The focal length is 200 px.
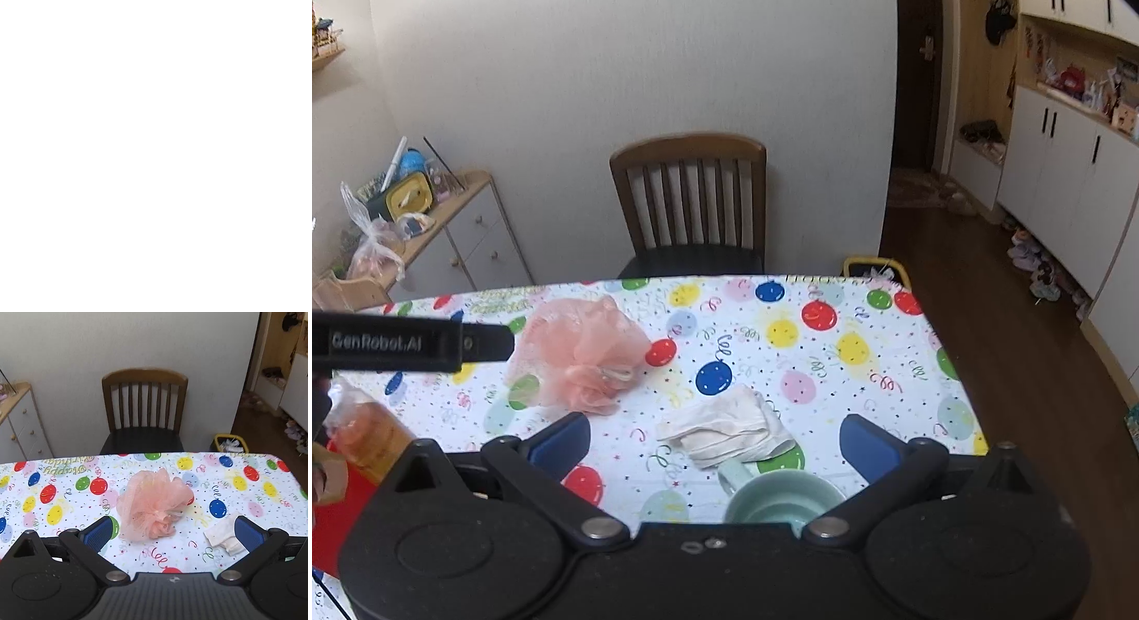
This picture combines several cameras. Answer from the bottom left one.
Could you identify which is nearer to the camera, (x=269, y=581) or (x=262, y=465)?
(x=269, y=581)

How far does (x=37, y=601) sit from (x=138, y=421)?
1.14 metres

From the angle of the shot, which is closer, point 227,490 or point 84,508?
point 84,508

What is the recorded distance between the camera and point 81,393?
0.98 meters

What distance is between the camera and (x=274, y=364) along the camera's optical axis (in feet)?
7.20

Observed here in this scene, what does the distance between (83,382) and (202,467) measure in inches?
32.57

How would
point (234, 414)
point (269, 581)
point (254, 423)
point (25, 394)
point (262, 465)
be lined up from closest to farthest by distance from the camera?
point (269, 581) → point (262, 465) → point (25, 394) → point (234, 414) → point (254, 423)

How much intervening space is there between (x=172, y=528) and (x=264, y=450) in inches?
67.73

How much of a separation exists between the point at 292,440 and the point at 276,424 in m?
0.34

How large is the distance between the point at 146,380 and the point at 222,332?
497 millimetres

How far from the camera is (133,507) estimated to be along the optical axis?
0.29 meters

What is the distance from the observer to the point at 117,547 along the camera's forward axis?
0.32 meters

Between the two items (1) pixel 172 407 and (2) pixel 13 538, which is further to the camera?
(1) pixel 172 407

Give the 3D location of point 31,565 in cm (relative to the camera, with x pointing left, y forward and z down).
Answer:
(4.7, 5.5, 3.6)

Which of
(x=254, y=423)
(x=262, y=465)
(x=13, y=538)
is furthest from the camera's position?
(x=254, y=423)

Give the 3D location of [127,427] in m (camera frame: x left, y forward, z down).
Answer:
(0.159, 1.133, -0.227)

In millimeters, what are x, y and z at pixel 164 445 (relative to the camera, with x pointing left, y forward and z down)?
(-53, 1011, -104)

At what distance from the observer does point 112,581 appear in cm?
5.5

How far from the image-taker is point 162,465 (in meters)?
0.46

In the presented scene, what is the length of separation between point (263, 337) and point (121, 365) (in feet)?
7.62

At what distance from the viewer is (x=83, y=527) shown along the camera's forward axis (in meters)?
0.35

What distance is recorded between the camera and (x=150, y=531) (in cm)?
31.1

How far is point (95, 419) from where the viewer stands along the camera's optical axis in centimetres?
111.0
